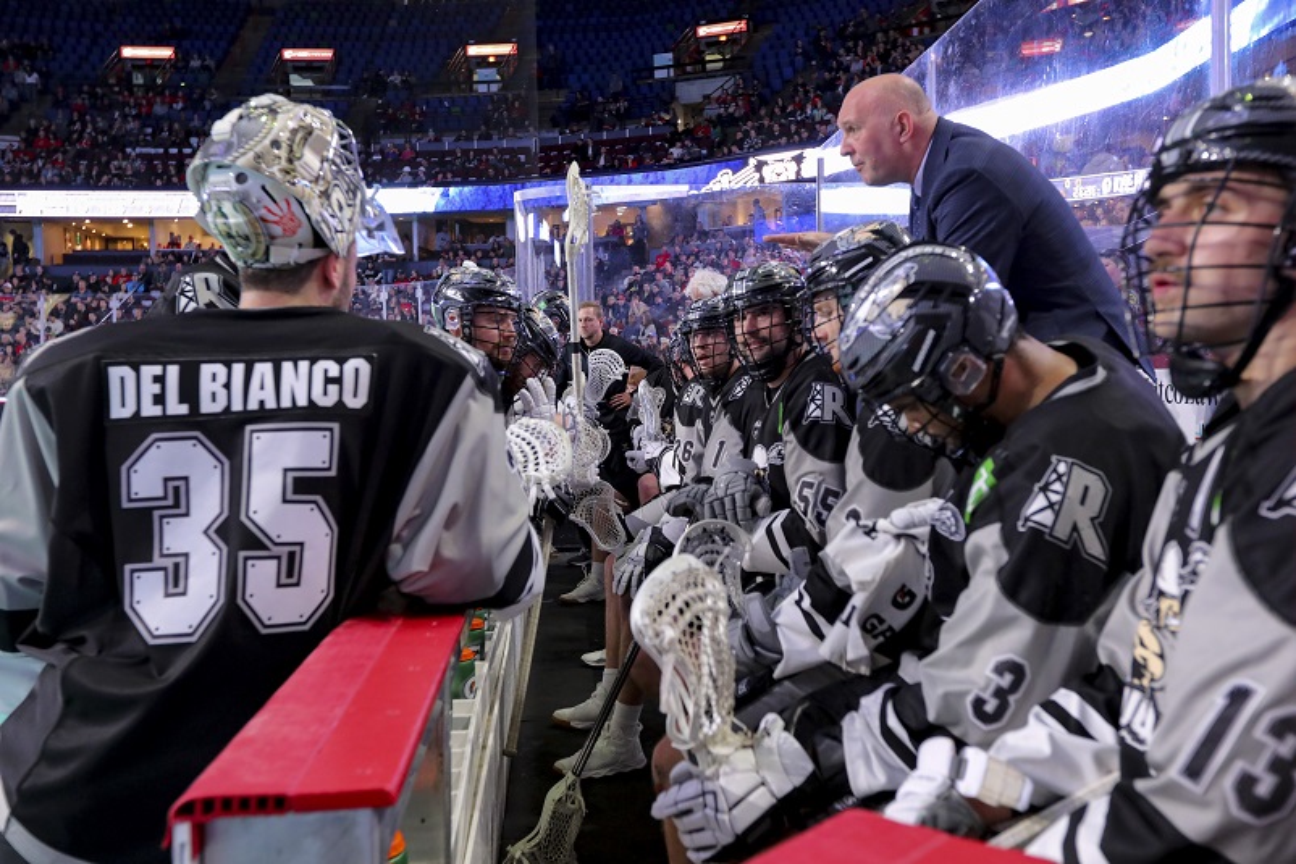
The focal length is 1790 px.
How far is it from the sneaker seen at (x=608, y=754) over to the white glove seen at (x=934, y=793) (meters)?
2.47
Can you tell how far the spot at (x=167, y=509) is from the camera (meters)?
2.41
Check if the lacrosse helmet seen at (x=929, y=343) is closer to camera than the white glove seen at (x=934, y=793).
Nope.
